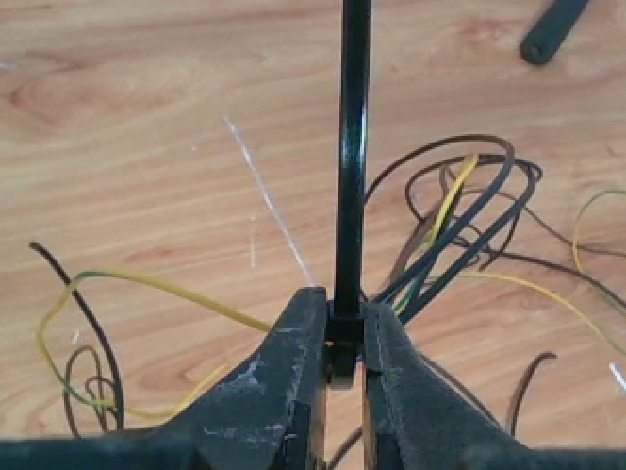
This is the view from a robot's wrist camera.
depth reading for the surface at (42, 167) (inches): 15.9
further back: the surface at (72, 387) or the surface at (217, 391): surface at (72, 387)
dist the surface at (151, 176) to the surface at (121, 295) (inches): 2.8
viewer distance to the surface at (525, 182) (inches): 19.2
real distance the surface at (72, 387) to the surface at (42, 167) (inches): 4.8
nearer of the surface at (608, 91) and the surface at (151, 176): surface at (151, 176)
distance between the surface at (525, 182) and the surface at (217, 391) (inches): 16.7
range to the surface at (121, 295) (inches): 15.4
